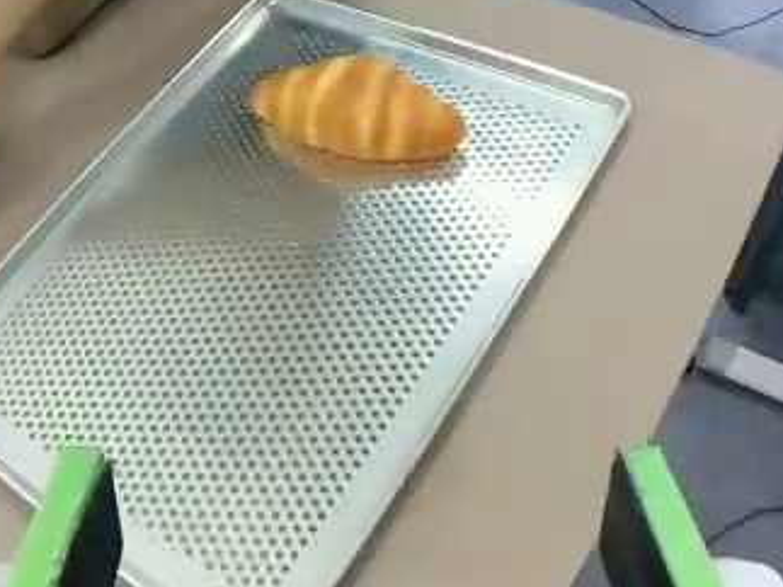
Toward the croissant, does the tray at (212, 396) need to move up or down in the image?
up
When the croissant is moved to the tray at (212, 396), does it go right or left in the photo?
left
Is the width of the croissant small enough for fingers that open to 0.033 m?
no
